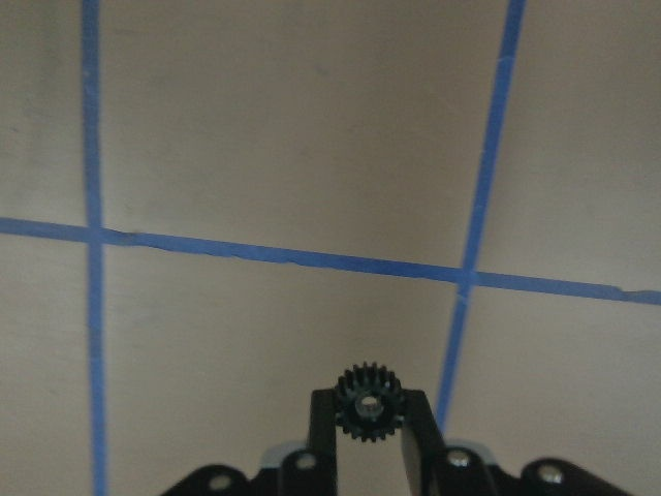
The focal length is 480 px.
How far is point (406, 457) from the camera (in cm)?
11.5
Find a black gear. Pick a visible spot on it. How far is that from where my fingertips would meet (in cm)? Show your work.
Where the fingertips would meet: pixel (367, 421), depth ≈ 16.0 cm
Black gear: pixel (368, 392), depth ≈ 15.1 cm
Forward = object depth - fingertip depth = 15.1 - 16.0 = -0.9 cm
Right of the fingertips ≈ -0.1 cm
Down from the fingertips ≈ -1.2 cm
Total distance = √(forward² + right² + down²) = √((-0.9)² + (-0.1)² + (-1.2)²) = 1.5 cm
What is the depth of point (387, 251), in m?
0.313
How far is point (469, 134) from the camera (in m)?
0.296
